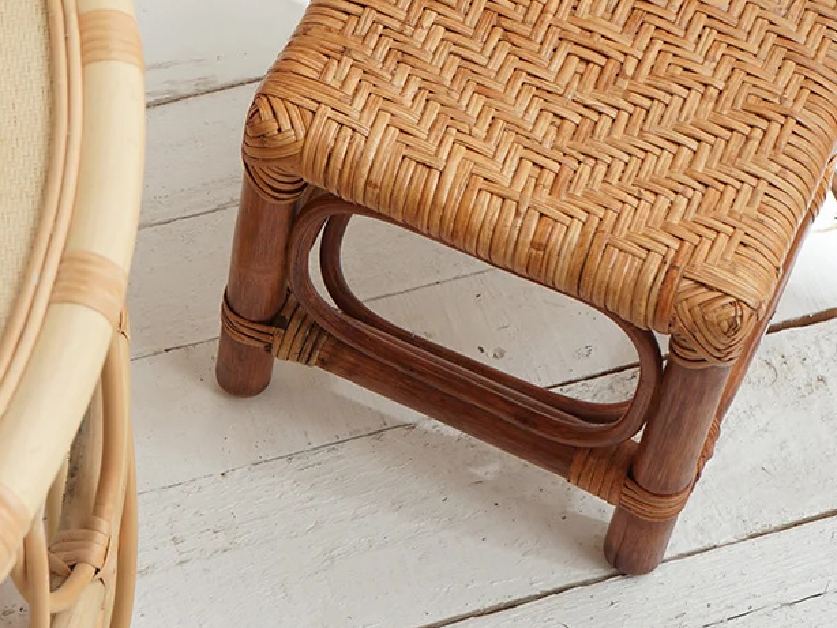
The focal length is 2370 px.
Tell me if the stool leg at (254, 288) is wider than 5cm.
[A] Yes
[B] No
[B]
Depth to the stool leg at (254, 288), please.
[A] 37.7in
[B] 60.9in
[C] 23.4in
[B]
